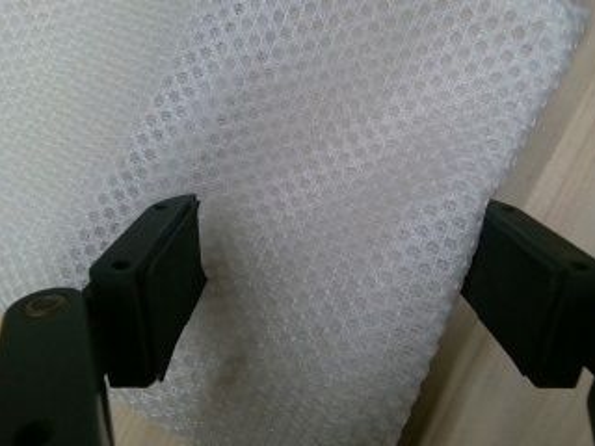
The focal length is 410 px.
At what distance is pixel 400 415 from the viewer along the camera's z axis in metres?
0.093

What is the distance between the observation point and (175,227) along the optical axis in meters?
0.086

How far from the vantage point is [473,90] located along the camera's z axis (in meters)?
0.092

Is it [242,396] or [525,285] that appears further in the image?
[242,396]

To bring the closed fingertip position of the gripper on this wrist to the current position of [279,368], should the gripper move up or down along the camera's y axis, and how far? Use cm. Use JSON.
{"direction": "down", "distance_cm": 3.3}

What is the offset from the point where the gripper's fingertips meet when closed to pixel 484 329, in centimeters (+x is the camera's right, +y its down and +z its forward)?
(4.2, 2.8, 0.1)

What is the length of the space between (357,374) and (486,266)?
1.49 inches

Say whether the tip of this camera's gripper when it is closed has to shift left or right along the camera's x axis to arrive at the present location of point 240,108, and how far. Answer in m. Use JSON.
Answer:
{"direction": "left", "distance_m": 0.025}

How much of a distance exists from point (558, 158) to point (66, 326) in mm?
128

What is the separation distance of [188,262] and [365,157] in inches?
1.90

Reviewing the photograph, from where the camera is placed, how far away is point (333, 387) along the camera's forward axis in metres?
0.094

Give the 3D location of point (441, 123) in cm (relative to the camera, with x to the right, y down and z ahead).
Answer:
(3.4, -2.3, 9.4)

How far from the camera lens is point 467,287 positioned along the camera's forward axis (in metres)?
0.094

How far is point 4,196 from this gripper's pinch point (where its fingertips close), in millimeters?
98

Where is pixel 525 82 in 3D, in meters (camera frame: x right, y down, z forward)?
(0.051, -0.032, 0.090)

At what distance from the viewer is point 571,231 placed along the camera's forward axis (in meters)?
0.112

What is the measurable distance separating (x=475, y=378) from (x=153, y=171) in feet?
0.341

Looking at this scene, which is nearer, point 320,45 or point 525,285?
point 525,285

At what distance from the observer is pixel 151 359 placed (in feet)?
0.239

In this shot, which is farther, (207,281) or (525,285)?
(207,281)

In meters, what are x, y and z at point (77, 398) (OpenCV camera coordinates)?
(-0.028, 0.022, 0.051)

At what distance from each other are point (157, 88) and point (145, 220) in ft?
0.139

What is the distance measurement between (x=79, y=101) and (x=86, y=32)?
22 millimetres

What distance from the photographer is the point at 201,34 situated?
106mm

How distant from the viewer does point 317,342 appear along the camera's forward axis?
3.74 inches
